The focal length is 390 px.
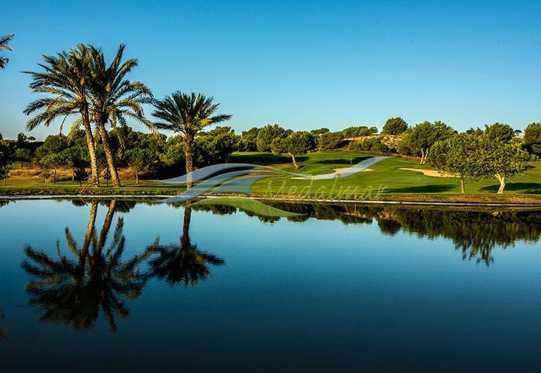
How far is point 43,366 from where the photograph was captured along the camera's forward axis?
267 inches

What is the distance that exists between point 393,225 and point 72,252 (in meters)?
16.6

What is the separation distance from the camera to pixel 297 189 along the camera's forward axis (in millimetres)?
43875

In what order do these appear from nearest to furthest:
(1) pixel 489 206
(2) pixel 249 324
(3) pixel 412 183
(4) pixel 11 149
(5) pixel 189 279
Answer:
1. (2) pixel 249 324
2. (5) pixel 189 279
3. (1) pixel 489 206
4. (3) pixel 412 183
5. (4) pixel 11 149

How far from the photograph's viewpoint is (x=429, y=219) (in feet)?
83.0

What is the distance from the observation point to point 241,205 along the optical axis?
31.8 metres

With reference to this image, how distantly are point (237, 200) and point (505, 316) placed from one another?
27.5 meters

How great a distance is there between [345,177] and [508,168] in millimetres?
24074

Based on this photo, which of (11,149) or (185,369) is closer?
(185,369)

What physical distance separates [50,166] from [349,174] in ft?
145

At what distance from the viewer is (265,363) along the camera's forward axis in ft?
23.4

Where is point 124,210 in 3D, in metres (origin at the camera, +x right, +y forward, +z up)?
(-10.10, 27.12, -1.64)

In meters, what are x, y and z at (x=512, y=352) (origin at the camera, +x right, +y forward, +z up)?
(4.83, 7.80, -3.30)

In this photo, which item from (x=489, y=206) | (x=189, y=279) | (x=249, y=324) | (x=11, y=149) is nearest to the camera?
(x=249, y=324)

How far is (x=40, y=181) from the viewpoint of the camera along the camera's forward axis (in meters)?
58.6

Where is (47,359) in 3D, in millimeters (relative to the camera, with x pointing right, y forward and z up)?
(-3990, 7008, -3100)

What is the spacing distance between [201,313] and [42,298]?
4.26m

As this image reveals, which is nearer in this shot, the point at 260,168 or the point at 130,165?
the point at 130,165

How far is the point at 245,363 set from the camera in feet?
23.2

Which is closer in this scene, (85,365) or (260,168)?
(85,365)

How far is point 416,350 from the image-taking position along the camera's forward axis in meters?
7.76

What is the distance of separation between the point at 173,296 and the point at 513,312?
28.7 ft

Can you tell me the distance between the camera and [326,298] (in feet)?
34.5
